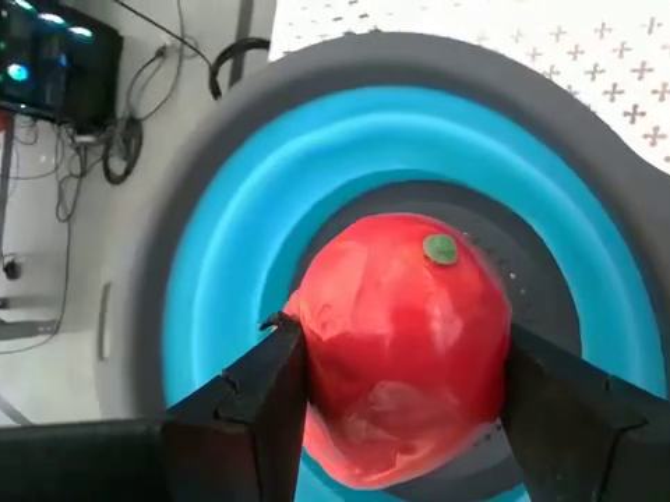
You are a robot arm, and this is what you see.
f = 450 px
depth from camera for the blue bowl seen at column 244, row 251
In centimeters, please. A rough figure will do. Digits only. 20
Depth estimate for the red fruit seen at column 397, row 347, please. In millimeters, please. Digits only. 83
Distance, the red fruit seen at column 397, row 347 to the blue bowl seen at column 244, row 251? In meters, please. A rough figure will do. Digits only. 0.13
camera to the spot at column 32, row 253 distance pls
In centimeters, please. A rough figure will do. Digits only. 259
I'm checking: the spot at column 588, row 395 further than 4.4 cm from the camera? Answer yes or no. yes
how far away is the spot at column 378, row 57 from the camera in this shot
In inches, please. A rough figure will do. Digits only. 5
